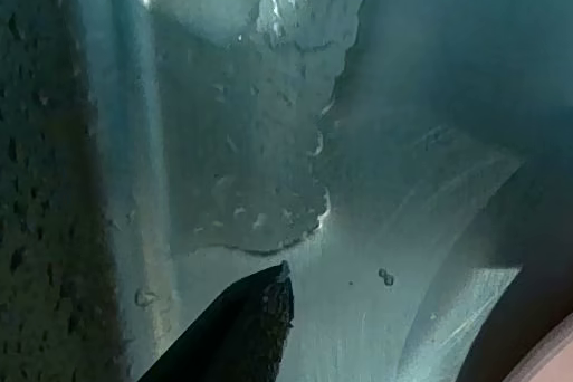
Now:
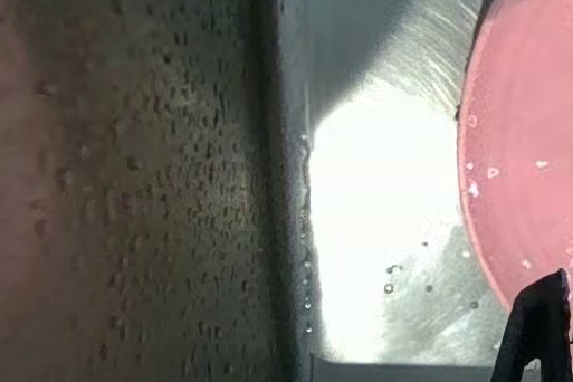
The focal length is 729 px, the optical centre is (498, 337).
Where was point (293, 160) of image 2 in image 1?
out of view
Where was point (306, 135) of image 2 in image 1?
out of view
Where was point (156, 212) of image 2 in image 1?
out of view
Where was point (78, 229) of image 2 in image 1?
out of view
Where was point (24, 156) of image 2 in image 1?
out of view
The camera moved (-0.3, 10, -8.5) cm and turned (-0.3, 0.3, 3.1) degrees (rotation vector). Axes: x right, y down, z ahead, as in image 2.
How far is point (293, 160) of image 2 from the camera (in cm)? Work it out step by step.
Same point in image 1: out of view, so can't triangulate
Depth ≈ 25.1 cm
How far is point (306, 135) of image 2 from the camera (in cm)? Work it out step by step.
Same point in image 1: out of view, so can't triangulate
Depth ≈ 24.7 cm
